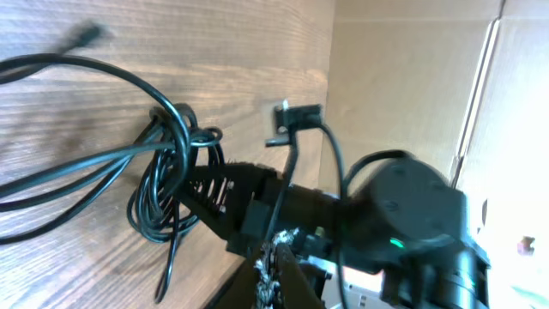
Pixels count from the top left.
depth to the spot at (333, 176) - 1.04 meters.
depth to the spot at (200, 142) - 0.24 meters.
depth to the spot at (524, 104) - 0.76 meters.
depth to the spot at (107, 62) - 0.23 meters.
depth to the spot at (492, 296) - 0.26 meters.
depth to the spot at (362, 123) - 0.95 meters.
